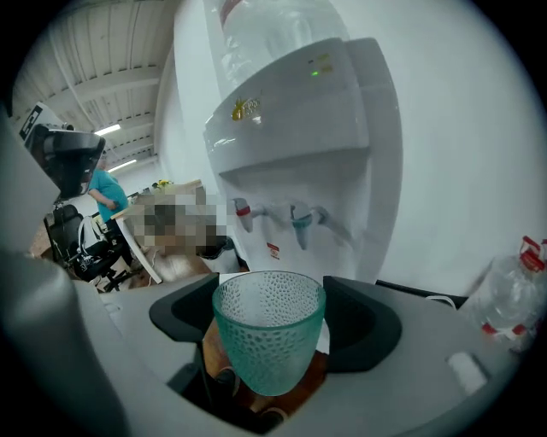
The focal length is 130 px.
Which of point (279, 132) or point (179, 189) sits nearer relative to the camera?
point (279, 132)

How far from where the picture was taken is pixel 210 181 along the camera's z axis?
759mm

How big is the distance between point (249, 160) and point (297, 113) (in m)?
0.10

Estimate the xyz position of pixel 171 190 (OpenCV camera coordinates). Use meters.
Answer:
(-0.967, -0.224, 1.028)

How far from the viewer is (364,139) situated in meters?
0.09

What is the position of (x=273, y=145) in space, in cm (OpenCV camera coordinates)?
(0.1, -8.3, 14.4)

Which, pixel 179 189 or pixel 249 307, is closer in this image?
pixel 249 307

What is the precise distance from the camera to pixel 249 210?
216 millimetres

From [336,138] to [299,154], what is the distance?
1.71 inches

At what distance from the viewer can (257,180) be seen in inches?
7.80

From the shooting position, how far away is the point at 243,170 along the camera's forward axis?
0.20 metres

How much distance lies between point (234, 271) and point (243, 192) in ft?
2.62

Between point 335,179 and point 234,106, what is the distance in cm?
16.6

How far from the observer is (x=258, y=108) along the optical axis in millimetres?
127

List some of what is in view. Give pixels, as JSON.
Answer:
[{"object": "textured green glass cup", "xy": [269, 336]}]

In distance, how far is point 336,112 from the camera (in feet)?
0.29

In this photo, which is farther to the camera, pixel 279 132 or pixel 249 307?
pixel 279 132

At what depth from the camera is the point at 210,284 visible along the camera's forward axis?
2.72 inches
